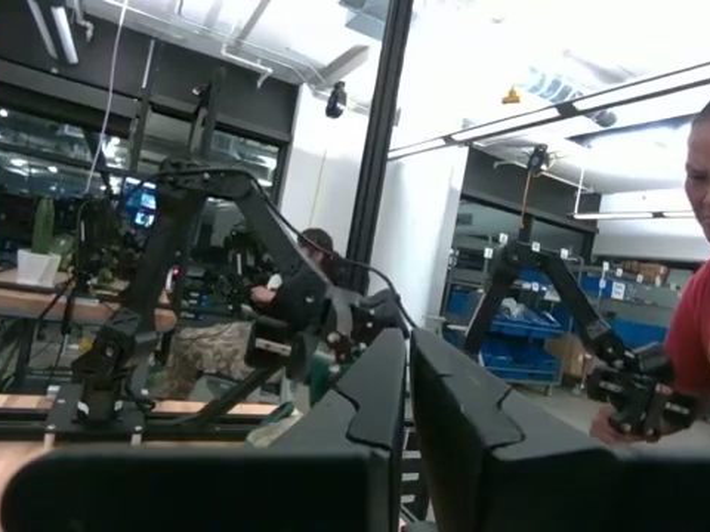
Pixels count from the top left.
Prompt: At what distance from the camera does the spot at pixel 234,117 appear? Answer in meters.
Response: 4.802

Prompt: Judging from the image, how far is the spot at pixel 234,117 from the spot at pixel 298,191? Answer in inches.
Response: 39.3

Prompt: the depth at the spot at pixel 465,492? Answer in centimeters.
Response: 6.6

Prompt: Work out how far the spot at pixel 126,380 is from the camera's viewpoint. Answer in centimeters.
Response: 75.7

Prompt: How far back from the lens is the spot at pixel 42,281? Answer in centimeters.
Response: 226.5

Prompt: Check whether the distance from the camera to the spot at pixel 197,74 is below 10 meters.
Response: yes

